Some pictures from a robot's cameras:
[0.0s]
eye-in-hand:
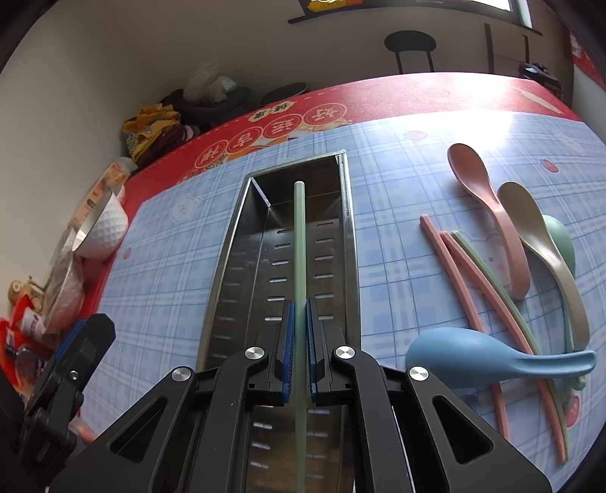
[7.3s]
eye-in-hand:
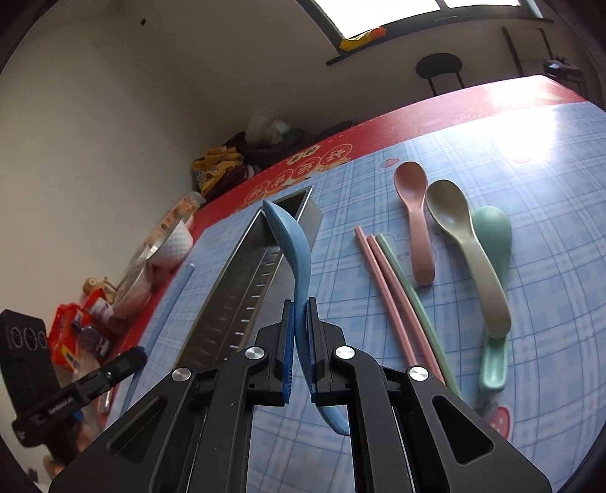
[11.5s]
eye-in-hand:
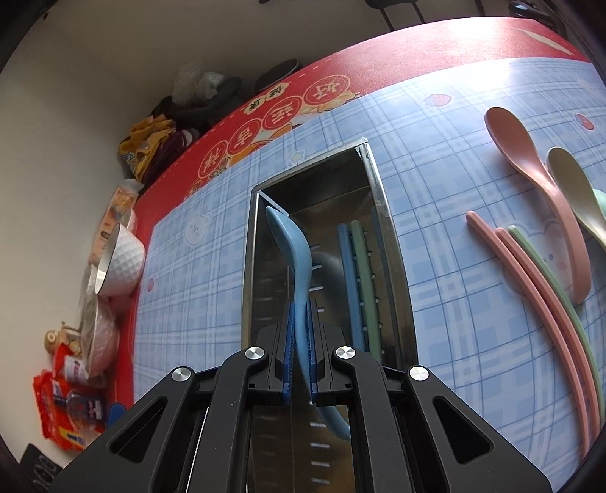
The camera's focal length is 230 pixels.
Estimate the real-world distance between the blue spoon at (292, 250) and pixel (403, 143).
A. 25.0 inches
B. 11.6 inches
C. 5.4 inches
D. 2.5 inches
C
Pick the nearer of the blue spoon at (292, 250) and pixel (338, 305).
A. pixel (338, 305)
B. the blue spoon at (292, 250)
B
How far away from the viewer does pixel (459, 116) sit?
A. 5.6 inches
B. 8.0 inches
A
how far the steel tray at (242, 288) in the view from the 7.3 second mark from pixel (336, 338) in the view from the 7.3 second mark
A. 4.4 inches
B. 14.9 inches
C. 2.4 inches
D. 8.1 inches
D
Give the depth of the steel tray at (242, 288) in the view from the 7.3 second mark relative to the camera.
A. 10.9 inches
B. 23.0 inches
A
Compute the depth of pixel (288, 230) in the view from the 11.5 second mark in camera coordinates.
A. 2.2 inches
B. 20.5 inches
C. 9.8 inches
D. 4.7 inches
D
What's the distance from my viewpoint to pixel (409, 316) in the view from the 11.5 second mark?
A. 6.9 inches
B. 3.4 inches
B
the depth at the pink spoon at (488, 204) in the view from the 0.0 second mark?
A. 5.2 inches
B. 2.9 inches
A
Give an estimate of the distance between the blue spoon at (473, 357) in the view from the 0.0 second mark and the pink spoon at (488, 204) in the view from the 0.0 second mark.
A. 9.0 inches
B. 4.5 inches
B
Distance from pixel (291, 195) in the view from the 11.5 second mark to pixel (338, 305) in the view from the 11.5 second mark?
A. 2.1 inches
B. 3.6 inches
B
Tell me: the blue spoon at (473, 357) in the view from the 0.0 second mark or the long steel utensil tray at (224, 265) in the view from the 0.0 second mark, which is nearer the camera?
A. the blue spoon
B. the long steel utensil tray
A
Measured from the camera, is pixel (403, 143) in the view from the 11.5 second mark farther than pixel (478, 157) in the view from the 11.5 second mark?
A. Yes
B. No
A
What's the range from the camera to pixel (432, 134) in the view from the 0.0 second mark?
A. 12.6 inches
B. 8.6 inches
B
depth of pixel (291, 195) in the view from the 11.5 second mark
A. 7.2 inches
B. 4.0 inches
A
